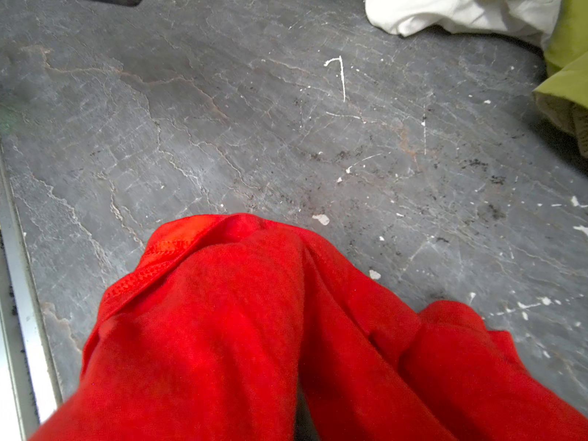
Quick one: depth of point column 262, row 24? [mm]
302 millimetres

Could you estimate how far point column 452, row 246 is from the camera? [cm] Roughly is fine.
19 centimetres

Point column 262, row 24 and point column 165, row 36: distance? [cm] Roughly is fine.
12 centimetres

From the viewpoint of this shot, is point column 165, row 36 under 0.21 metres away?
Nope

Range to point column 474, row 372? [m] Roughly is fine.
0.12 metres

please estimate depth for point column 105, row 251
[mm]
166 millimetres

